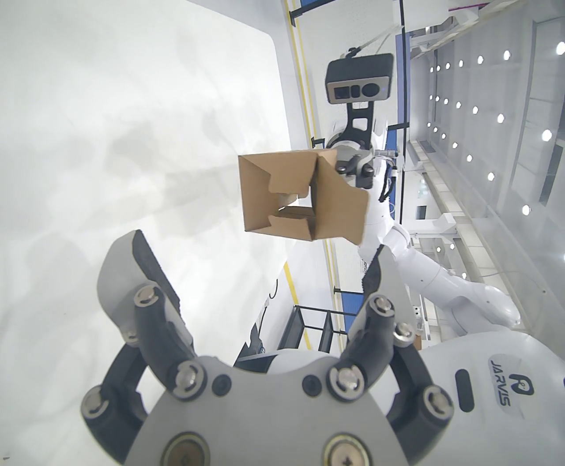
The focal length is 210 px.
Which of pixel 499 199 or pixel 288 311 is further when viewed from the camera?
pixel 499 199

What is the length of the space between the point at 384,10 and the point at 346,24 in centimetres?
37.4

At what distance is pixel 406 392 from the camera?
0.068 metres

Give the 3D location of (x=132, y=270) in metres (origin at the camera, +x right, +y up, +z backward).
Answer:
(-0.053, -0.013, -0.080)

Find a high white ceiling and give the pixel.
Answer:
(530, 57)

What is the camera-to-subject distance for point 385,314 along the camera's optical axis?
79mm

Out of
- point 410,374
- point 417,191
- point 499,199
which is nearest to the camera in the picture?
point 410,374

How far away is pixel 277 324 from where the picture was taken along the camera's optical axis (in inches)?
79.39

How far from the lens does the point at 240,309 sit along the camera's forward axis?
0.448m

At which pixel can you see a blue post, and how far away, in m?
(401, 70), 2.112 m

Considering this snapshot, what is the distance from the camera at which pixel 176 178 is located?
0.288 m

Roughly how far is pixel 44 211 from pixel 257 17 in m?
2.273

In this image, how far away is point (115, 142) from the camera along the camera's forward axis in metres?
0.215

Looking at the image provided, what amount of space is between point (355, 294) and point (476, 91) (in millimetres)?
5159

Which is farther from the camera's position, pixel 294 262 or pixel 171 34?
pixel 294 262

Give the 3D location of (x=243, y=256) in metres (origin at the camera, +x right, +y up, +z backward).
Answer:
(-0.055, -0.043, -0.453)

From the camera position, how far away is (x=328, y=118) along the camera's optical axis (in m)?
2.638

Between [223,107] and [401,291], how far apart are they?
1.322ft

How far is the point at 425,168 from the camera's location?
572.0 centimetres
